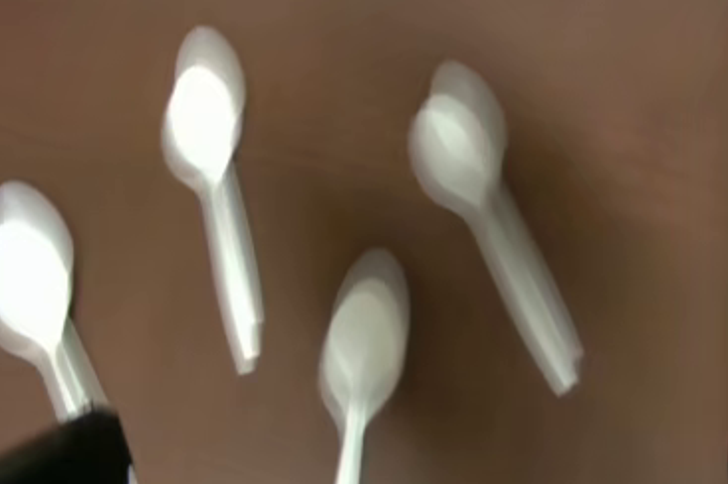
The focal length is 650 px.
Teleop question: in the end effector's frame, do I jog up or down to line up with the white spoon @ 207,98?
Down

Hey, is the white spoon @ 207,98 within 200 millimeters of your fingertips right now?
No

